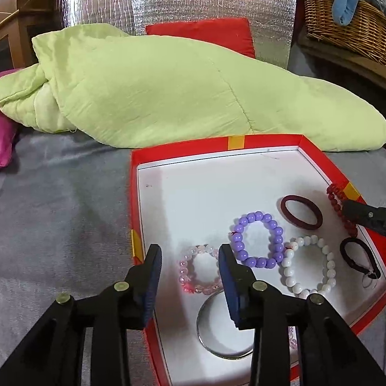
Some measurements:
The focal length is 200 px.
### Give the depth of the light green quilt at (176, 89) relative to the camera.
23.8 cm

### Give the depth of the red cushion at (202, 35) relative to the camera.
55.9 cm

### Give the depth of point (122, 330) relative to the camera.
5.4 cm

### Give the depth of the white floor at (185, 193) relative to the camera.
22.0 cm

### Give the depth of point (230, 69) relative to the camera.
24.0 cm

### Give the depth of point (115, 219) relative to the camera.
20.0 cm

